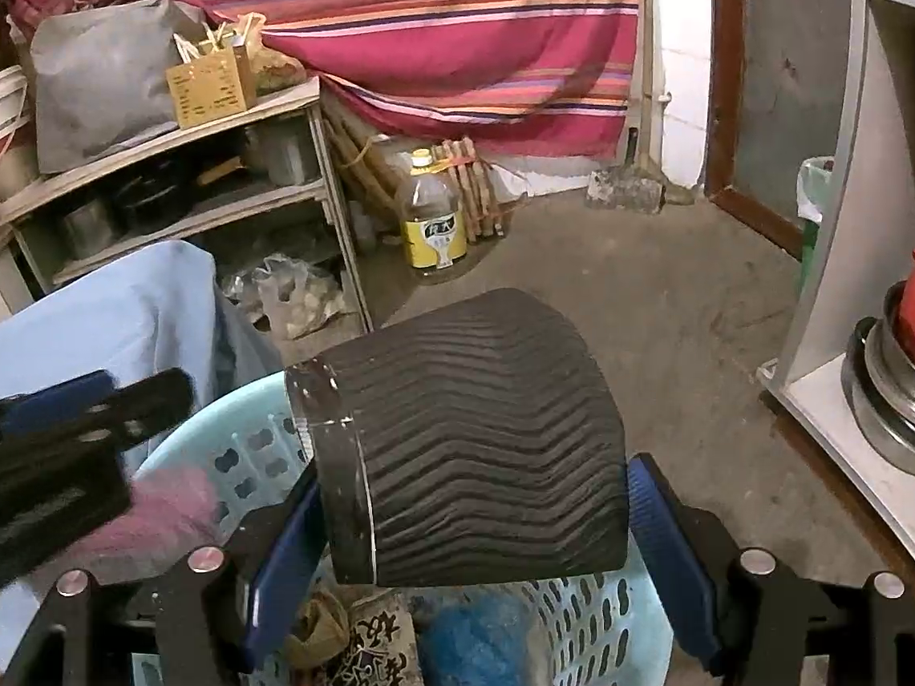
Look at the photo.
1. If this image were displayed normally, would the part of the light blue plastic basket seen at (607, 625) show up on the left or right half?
Right
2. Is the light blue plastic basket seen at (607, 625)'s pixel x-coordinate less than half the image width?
No
